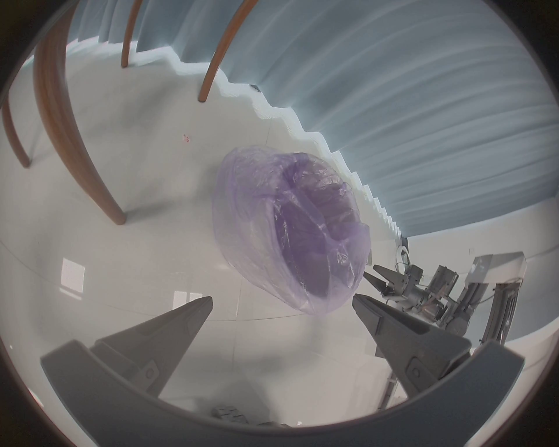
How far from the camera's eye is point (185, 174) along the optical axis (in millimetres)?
322

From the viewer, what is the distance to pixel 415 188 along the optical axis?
2.817 feet

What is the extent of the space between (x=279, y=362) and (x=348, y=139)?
97.2 centimetres

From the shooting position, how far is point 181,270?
11.05 inches

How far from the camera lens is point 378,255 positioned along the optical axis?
1.03 m

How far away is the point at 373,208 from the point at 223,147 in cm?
119.6

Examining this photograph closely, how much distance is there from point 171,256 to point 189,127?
1.146 feet

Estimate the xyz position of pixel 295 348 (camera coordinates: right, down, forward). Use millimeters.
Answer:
(55, 413, 411)

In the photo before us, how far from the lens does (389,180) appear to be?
88.5 centimetres

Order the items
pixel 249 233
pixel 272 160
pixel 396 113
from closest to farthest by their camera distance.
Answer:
pixel 249 233 < pixel 272 160 < pixel 396 113

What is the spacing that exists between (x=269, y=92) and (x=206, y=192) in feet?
1.60

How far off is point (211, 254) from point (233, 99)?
555mm

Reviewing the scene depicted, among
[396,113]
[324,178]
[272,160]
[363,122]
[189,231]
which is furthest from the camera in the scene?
[363,122]

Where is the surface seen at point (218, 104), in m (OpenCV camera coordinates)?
(-0.209, -0.411, 0.413)

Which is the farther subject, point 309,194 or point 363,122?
point 363,122

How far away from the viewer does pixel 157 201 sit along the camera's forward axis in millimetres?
274

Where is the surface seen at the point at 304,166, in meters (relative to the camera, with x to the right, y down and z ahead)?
(0.040, -0.091, 0.227)

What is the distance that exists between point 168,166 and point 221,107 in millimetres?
296

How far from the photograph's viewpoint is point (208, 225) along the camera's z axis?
33.8cm

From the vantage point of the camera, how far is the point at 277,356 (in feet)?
1.20

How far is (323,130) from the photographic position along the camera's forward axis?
2.310 ft

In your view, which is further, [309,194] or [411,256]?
[411,256]

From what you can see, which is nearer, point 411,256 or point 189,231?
point 189,231
